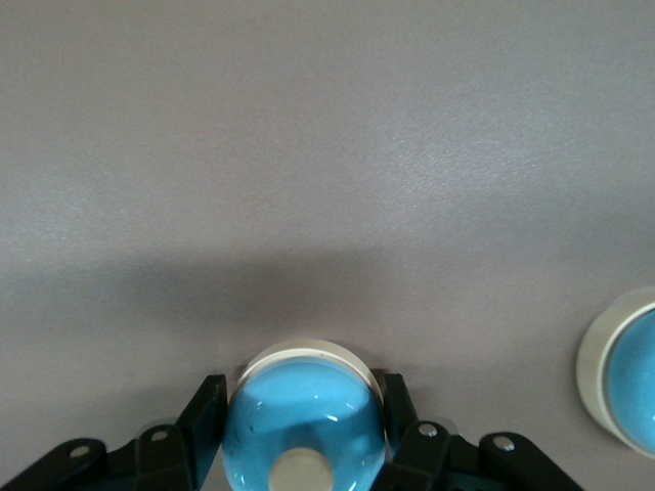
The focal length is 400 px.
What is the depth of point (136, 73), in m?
0.156
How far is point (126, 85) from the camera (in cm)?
15.6
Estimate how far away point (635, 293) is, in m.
0.157
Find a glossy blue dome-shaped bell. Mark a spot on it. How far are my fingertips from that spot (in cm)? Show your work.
Where the fingertips would meet: at (303, 391), depth ≈ 16.4 cm
Glossy blue dome-shaped bell: at (303, 416), depth ≈ 12.6 cm
Ahead = object depth - fingertip depth = 12.6 - 16.4 = -3.8 cm
Right of the fingertips ≈ 0.2 cm
Down from the fingertips ≈ -0.6 cm
Straight-line distance = √(ahead² + right² + down²) = √((-3.8)² + 0.2² + (-0.6)²) = 3.9 cm
